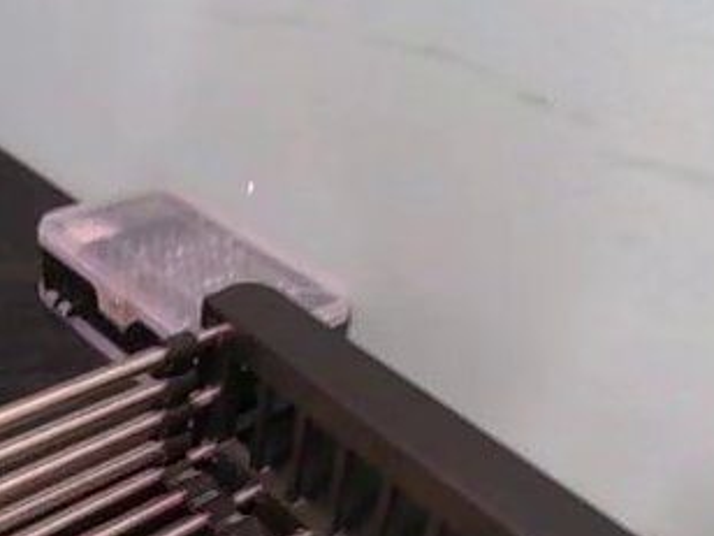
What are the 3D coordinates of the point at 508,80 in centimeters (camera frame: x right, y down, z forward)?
(5.8, -7.2, 36.4)

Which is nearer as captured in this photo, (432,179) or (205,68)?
(432,179)

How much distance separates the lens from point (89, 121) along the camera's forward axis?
59.9 cm

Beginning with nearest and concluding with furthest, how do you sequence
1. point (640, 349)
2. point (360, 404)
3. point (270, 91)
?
point (360, 404)
point (640, 349)
point (270, 91)

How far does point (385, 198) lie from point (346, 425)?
138 mm

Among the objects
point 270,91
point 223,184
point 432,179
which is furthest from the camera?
point 223,184

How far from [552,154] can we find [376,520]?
154 mm

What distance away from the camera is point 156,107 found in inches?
21.28

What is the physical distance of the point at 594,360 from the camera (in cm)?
36.9

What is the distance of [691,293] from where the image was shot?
33.3 centimetres

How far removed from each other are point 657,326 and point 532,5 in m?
0.127

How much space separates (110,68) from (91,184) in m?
0.089

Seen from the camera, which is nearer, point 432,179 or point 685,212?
point 685,212

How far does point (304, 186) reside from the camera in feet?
1.529

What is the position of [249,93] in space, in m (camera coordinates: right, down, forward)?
(-0.056, -0.089, 0.477)

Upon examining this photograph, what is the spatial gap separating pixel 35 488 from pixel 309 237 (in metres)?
0.196

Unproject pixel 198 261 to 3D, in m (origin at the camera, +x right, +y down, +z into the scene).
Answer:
(-0.082, -0.003, 0.471)

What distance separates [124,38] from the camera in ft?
1.789

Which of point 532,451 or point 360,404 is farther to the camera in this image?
point 532,451

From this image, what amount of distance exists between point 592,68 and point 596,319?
95mm

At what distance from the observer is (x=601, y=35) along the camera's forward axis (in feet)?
1.090

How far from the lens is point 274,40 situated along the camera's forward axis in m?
0.453

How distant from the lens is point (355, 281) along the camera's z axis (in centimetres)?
45.8
